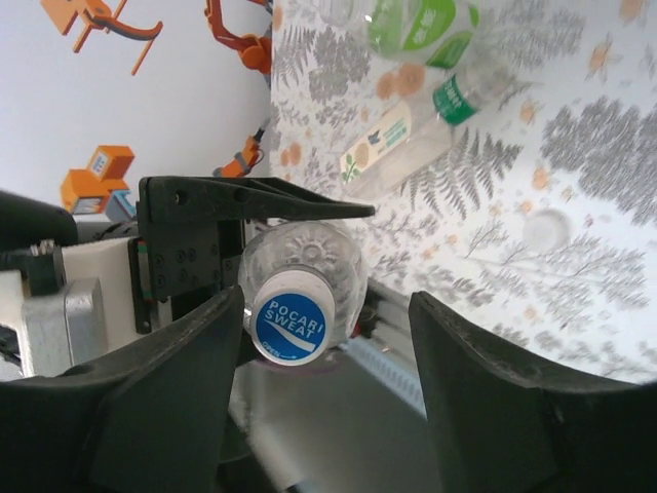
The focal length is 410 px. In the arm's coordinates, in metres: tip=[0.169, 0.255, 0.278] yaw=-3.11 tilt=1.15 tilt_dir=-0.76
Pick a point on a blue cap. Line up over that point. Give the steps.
Blue cap: at (293, 317)
Going straight down, the gripper lands at: (325, 296)
Offset right in the picture ≈ 0.004 m
Offset up in the picture ≈ -0.003 m
Picture right, in the arm's axes = (cos(yaw), sin(yaw)) = (cos(-3.11), sin(-3.11)) = (-1.000, -0.032)
Picture up, in the arm's axes = (-sin(yaw), cos(yaw)) = (0.032, -1.000)
Move = offset right × picture right + offset up × picture up = 0.004 × (-1.000, -0.032) + (-0.003) × (0.032, -1.000) = (-0.004, 0.003) m
New position = tip + move = (0.169, 0.255) + (-0.004, 0.003) = (0.165, 0.258) m
Length of the move = √((-0.004)² + 0.003²) = 0.005 m
Lined up before the move (within 0.02 m)? 0.005 < 0.02, so yes
